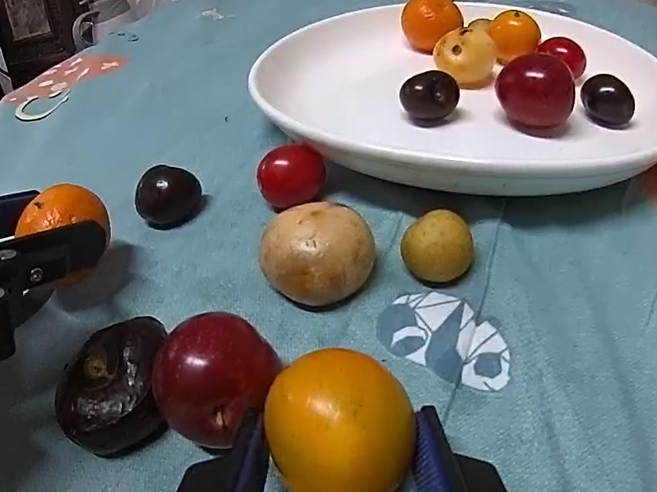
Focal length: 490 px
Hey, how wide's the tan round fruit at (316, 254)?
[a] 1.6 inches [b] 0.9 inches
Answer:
[a]
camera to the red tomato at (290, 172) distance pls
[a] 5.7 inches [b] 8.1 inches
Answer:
[b]
